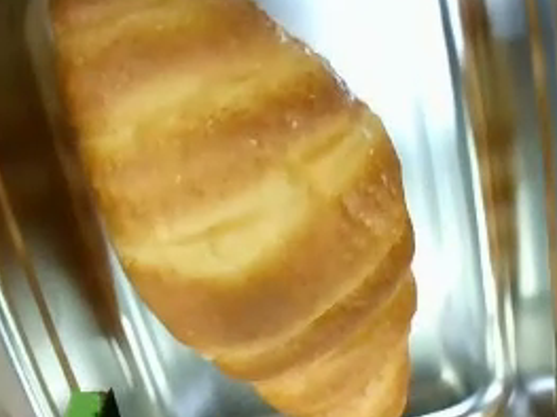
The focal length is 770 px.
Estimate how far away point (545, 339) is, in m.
0.19
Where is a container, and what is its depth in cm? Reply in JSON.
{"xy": [536, 100], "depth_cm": 16.2}
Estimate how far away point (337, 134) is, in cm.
16.1
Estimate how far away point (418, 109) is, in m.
0.20
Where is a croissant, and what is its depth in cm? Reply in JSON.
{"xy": [234, 206], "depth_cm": 15.7}
